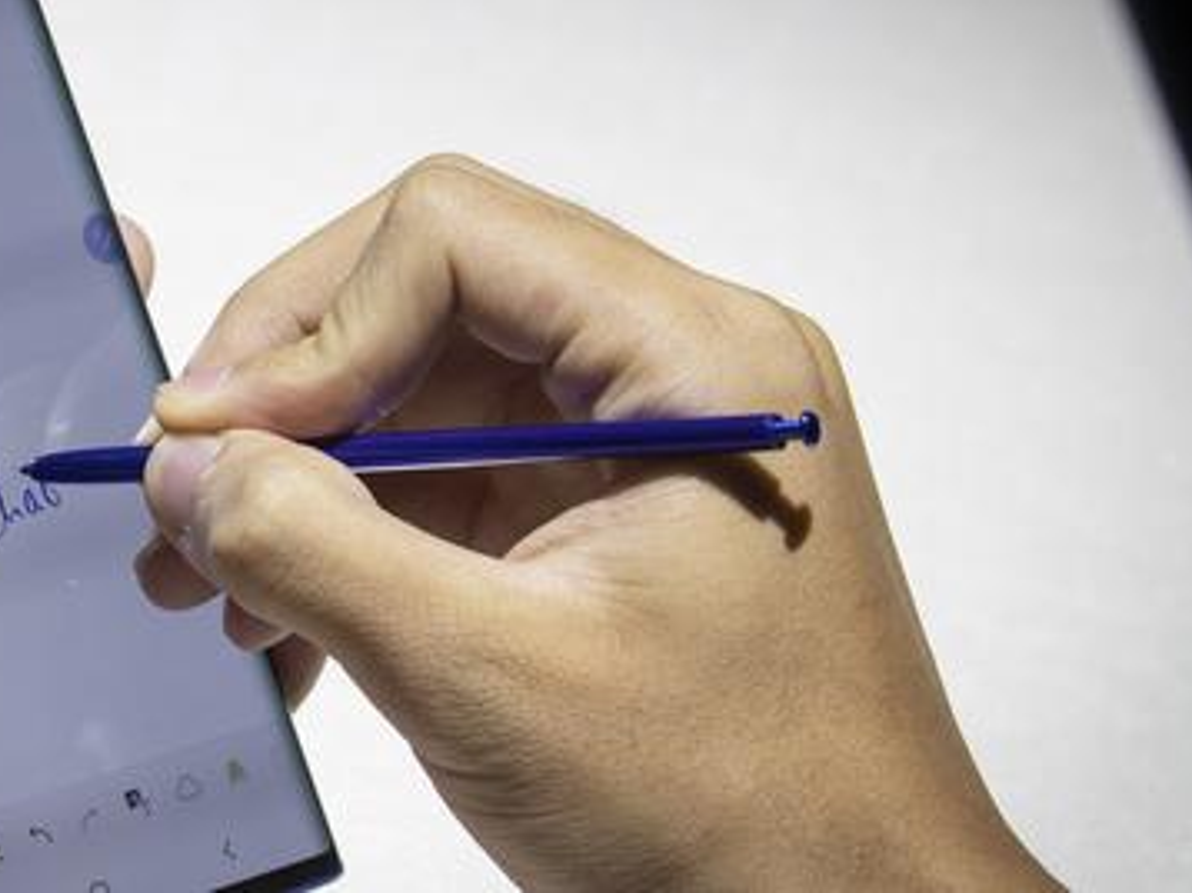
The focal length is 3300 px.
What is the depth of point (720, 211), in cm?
58.6
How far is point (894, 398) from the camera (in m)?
0.566
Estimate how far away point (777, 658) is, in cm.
42.7
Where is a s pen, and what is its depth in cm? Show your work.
Pixel: (477, 444)
Endpoints: (24, 471), (817, 431)
Size in the image = √((817 − 24)² + (471 − 431)²) = 794 px
True size ≈ 10.3 cm
Depth = focal length × true size / size in the image = 3300 × 10.3 / 794 = 42.8 cm
